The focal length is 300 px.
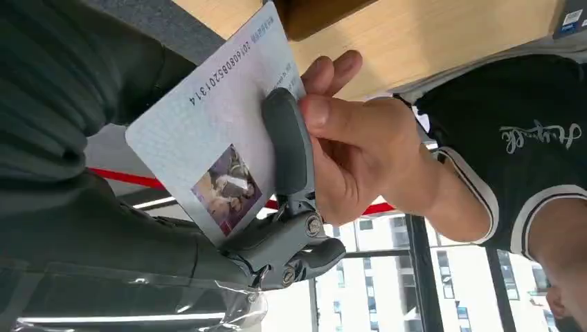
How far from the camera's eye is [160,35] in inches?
60.24
